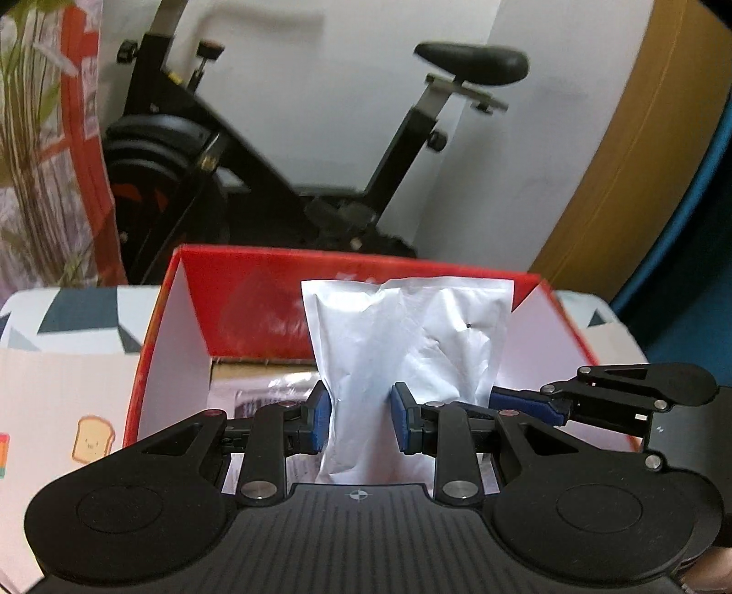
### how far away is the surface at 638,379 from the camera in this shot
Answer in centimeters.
13.1 cm

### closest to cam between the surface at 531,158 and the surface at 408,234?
the surface at 531,158

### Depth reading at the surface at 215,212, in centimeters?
70.4 cm

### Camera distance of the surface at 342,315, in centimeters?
14.6 cm

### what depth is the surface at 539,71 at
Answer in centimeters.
58.6 cm

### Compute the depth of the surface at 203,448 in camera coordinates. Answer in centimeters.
7.0 cm

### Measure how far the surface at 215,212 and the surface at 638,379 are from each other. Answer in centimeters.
78.5 cm

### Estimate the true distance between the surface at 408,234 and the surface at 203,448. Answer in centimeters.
123.9 cm

